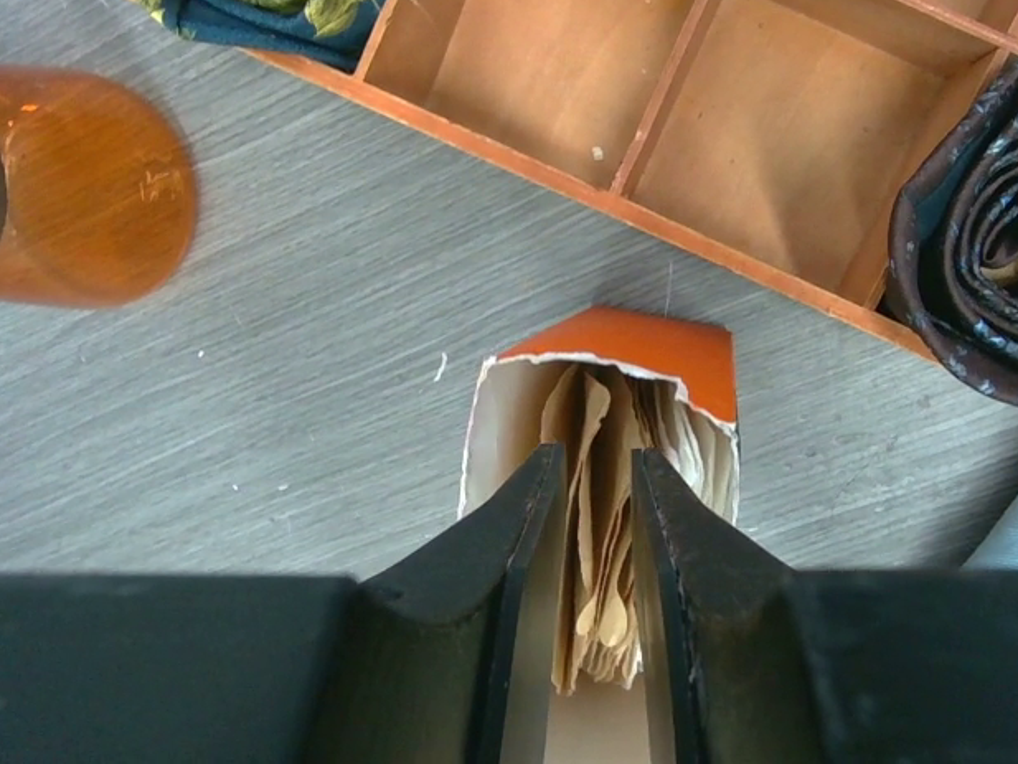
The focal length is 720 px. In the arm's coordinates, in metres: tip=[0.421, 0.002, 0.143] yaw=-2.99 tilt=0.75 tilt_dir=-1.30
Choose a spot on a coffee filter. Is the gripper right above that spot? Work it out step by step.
Coffee filter: at (690, 451)
Spot straight below the gripper: (604, 443)
Gap right in the picture ≈ 0.019 m
Gap up in the picture ≈ 0.001 m
Picture right, in the arm's axes = (cos(yaw), sin(yaw)) = (cos(-2.99), sin(-2.99)) = (-0.989, -0.151)
Picture up, in the arm's axes = (-sin(yaw), cos(yaw)) = (0.151, -0.989)
Move = gap right × picture right + gap up × picture up = 0.019 × (-0.989, -0.151) + 0.001 × (0.151, -0.989) = (-0.019, -0.004) m
Target = tip + move = (0.421, 0.002) + (-0.019, -0.004) = (0.402, -0.002) m
Length of the move = √((-0.019)² + (-0.004)²) = 0.019 m
Lined up (within 0.02 m)? 0.019 < 0.02, so yes
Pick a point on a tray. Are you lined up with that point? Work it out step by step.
Tray: at (664, 96)
Spot straight below the gripper: (604, 443)
Gap right in the picture ≈ 0.011 m
Gap up in the picture ≈ 0.092 m
Picture right, in the arm's axes = (cos(yaw), sin(yaw)) = (cos(-2.99), sin(-2.99)) = (-0.989, -0.151)
Picture up, in the arm's axes = (-sin(yaw), cos(yaw)) = (0.151, -0.989)
Move = gap right × picture right + gap up × picture up = 0.011 × (-0.989, -0.151) + 0.092 × (0.151, -0.989) = (0.003, -0.093) m
Target = tip + move = (0.421, 0.002) + (0.003, -0.093) = (0.424, -0.091) m
Length of the move = √(0.003² + (-0.093)²) = 0.093 m
Lined up (within 0.02 m)? 0.093 ≥ 0.02, so no
